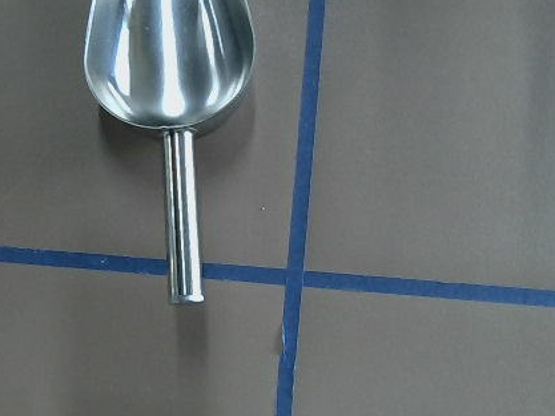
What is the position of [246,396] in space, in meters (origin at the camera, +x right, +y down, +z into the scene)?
(-0.018, 0.115, 0.367)

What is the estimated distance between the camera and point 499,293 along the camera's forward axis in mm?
376

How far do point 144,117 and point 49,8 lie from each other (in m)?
0.11

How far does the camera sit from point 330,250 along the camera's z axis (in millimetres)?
378

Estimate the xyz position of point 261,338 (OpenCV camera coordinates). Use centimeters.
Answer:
(-1.0, 7.9, 37.1)

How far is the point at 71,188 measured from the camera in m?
0.38

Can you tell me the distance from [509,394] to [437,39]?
22.0 centimetres

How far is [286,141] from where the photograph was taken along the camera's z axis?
38.5 centimetres

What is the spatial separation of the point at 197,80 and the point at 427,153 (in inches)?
5.76

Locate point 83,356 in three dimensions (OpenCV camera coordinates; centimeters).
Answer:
(-11.9, 9.2, 36.8)

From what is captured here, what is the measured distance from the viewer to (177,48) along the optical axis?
36.6cm

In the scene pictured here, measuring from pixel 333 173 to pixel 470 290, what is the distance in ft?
0.36

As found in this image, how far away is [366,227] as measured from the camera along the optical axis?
0.38 m

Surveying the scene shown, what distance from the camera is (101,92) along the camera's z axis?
1.137 feet

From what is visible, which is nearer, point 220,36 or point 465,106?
point 220,36

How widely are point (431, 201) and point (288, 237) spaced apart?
0.295 feet

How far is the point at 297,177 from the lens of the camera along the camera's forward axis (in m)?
0.38

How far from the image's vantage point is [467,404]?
0.37m

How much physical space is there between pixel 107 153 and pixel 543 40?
0.912 ft

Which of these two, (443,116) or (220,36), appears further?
(443,116)
